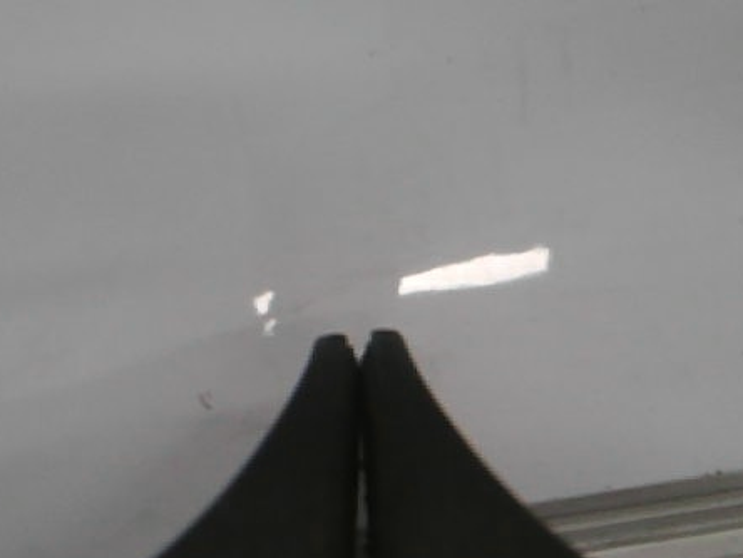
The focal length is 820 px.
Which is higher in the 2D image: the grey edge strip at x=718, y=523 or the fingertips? the fingertips
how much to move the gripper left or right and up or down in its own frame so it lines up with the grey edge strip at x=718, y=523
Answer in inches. right by 2.4 inches and down by 1.4 inches
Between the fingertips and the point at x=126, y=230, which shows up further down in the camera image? the fingertips
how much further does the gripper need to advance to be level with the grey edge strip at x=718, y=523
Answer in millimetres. 13 millimetres
